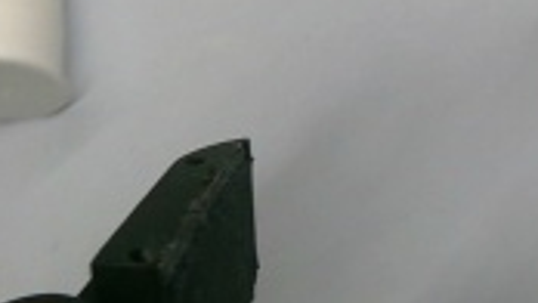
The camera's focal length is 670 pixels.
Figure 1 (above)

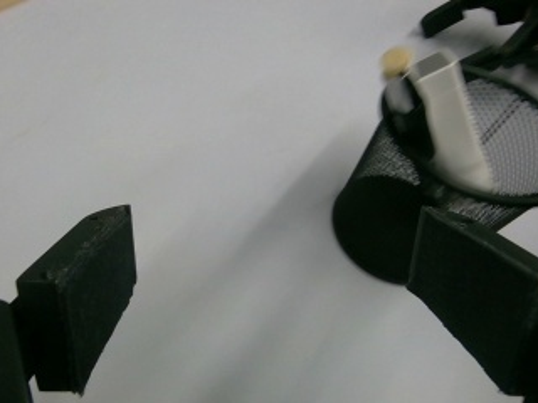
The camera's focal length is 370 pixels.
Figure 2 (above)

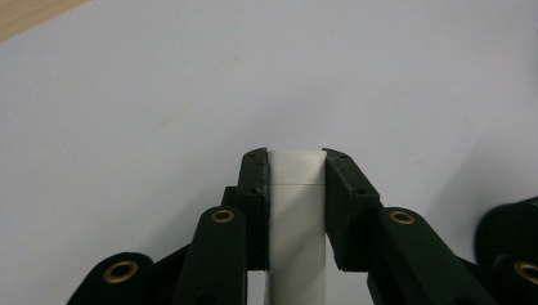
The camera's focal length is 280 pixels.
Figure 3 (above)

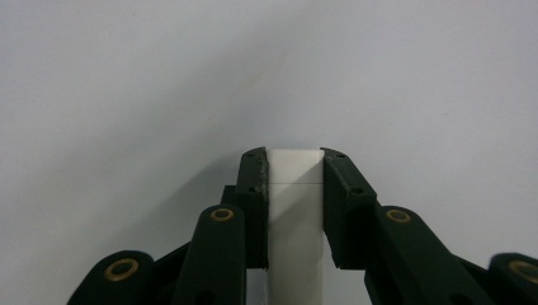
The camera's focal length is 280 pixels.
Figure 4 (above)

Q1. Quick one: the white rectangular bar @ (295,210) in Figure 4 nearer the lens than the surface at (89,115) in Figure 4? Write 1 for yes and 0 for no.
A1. 1

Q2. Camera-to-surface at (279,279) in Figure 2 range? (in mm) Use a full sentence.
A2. The surface at (279,279) in Figure 2 appears at a camera distance of 228 mm.

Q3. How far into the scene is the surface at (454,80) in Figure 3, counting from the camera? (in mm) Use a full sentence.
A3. The distance from the camera to the surface at (454,80) in Figure 3 is 253 mm.

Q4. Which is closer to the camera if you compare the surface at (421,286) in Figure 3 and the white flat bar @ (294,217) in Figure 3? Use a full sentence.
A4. Between the white flat bar @ (294,217) in Figure 3 and the surface at (421,286) in Figure 3, the nearer to the camera turns out to be the surface at (421,286) in Figure 3.

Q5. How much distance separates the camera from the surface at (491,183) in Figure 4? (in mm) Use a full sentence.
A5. The z-distance from the camera to the surface at (491,183) in Figure 4 is 134 mm.

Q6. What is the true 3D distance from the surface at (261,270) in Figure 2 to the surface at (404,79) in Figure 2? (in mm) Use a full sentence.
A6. The straight-line distance between the surface at (261,270) in Figure 2 and the surface at (404,79) in Figure 2 is 134 mm.

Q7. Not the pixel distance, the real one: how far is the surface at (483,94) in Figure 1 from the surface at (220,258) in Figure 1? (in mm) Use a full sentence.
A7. The real-world distance between the surface at (483,94) in Figure 1 and the surface at (220,258) in Figure 1 is approximately 111 mm.

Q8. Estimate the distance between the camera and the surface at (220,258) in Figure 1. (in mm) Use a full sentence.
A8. The depth of the surface at (220,258) in Figure 1 is 84 mm.

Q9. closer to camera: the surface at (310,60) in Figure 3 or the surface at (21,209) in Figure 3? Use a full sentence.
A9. Out of the surface at (310,60) in Figure 3 and the surface at (21,209) in Figure 3, closest to the camera is the surface at (21,209) in Figure 3.

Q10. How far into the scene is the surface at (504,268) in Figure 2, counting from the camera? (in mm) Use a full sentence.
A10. The surface at (504,268) in Figure 2 is at a depth of 74 mm.

